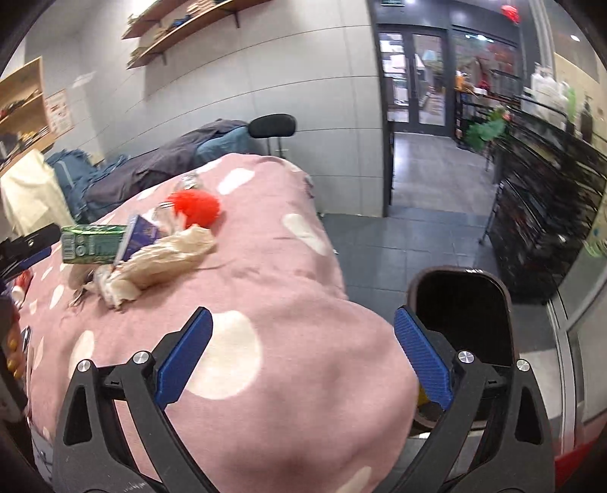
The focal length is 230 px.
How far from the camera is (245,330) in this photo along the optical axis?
0.157 meters

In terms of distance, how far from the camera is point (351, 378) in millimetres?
153

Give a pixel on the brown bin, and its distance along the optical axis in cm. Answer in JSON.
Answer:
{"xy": [460, 303], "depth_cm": 41.9}

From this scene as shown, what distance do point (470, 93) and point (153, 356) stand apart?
4341 millimetres

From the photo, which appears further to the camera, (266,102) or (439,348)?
(266,102)

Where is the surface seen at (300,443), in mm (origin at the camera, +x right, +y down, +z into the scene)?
(-3, 128, 111)

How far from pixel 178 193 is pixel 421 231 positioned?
134.4cm

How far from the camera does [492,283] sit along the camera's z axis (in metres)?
0.345

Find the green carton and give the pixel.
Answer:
[93,238]

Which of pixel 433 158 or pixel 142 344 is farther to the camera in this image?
pixel 433 158

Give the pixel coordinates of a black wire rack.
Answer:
[549, 212]

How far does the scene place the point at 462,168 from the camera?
228.7 cm

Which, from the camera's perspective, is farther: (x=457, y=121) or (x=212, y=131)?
(x=457, y=121)

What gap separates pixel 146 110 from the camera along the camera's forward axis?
1.413m

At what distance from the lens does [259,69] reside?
3.454 ft

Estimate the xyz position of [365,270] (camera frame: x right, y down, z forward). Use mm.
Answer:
(302, 121, 1139)

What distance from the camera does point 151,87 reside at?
125.6 centimetres

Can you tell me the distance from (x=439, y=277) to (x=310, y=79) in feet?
3.854

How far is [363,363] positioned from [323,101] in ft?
4.229

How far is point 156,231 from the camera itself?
0.262 m
